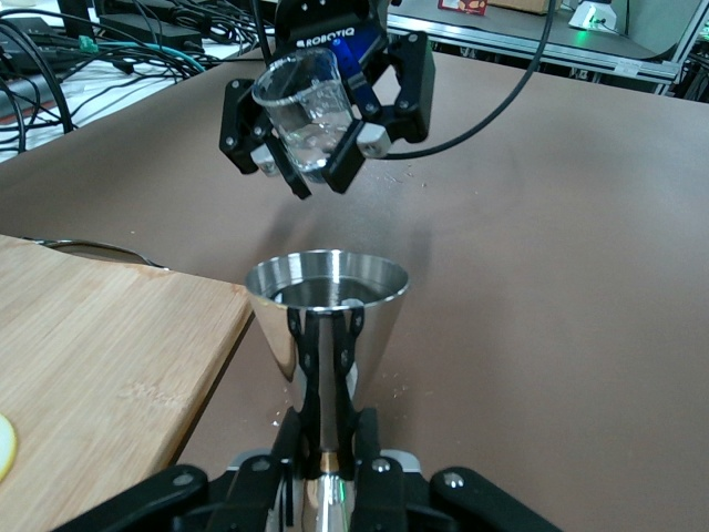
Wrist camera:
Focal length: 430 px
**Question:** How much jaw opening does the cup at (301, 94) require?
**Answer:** approximately 4.2 cm

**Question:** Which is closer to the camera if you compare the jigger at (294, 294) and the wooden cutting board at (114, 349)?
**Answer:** the jigger

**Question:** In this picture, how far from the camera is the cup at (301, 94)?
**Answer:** approximately 21.9 cm

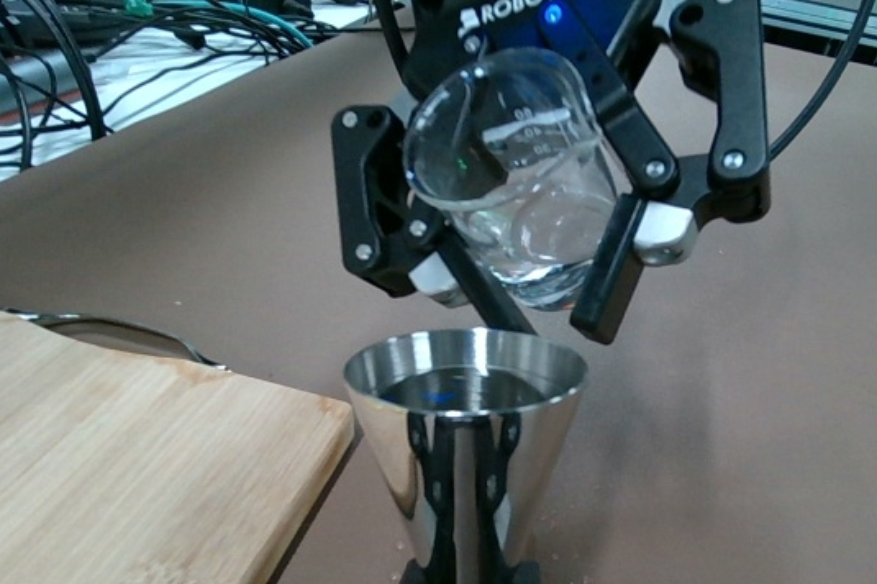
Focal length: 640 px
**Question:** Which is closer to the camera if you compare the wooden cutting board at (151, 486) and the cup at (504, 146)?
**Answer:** the cup

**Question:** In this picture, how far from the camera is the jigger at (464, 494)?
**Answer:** approximately 10.5 cm

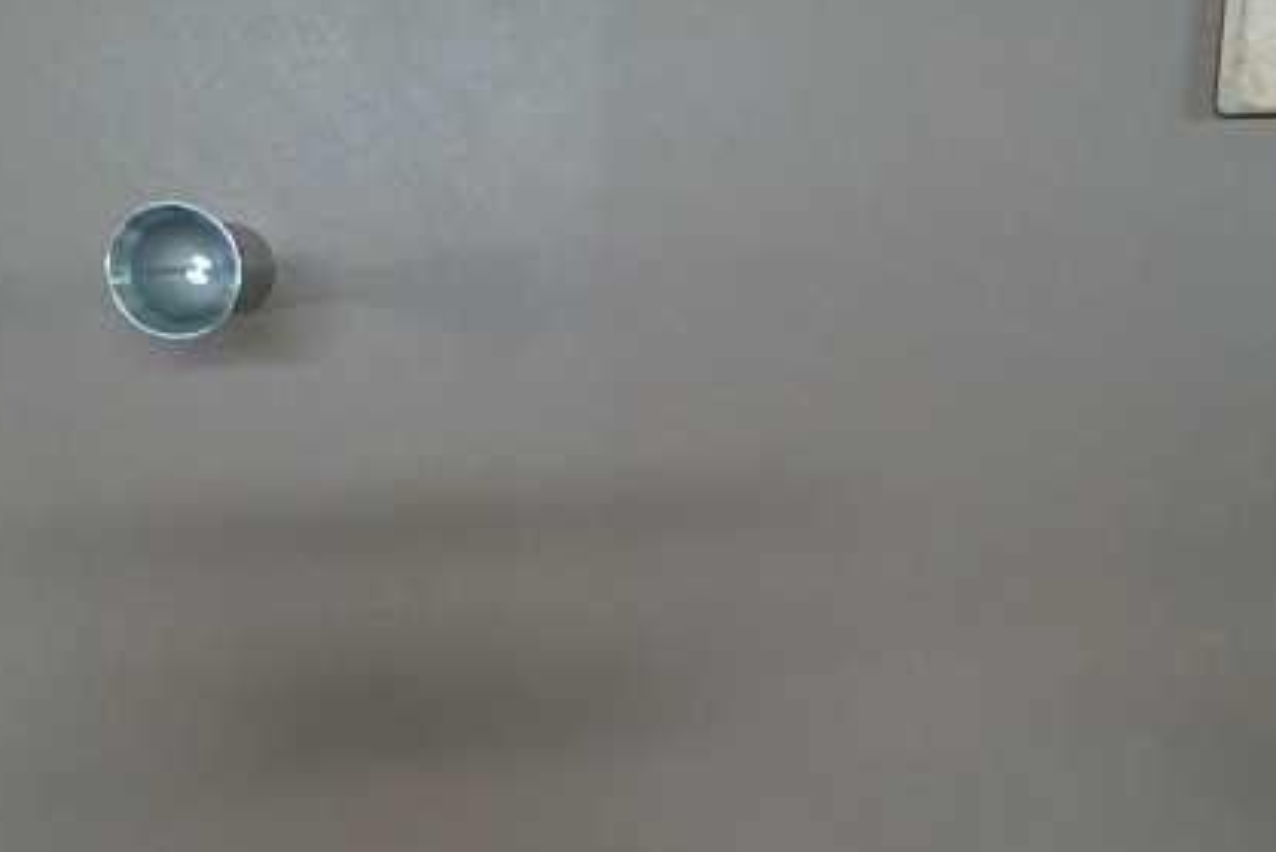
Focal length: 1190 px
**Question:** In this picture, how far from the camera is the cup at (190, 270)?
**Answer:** approximately 44.1 cm

